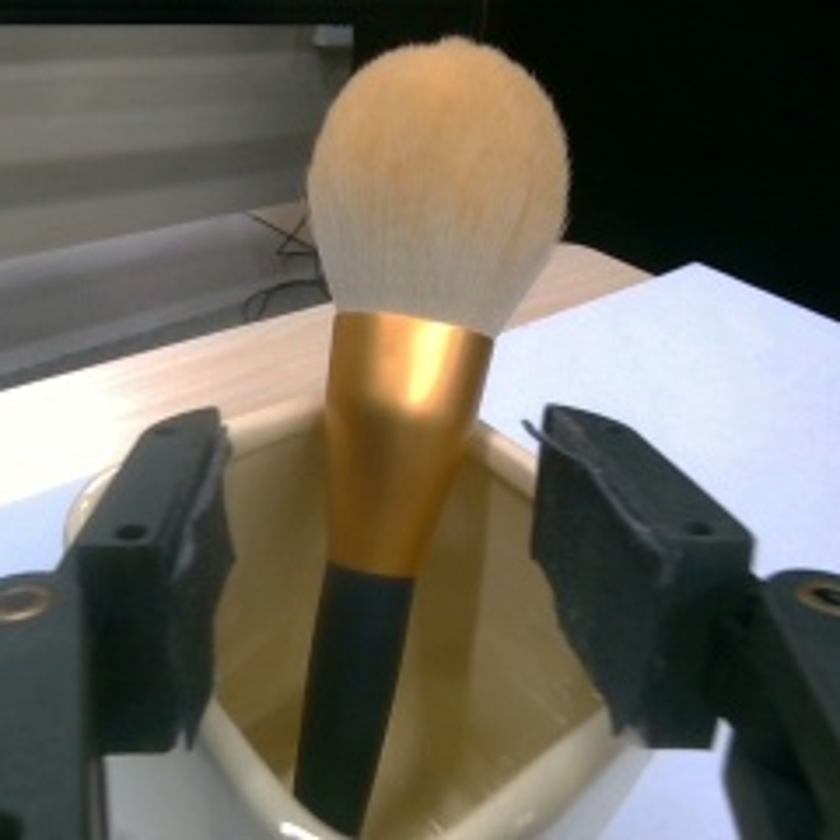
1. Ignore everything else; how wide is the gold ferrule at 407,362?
0.024 m
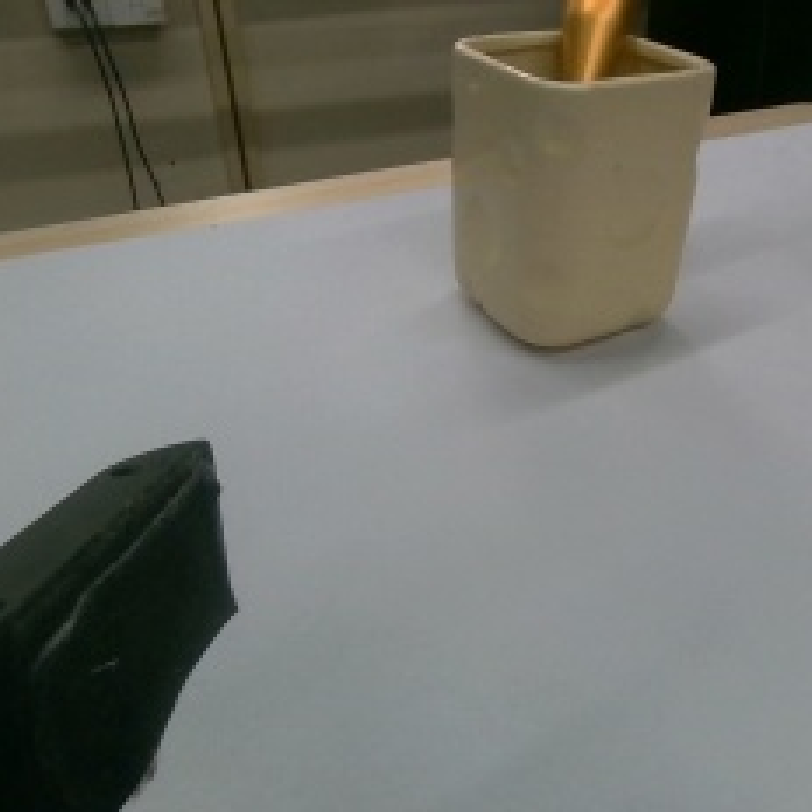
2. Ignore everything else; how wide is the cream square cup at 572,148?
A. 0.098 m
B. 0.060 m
A
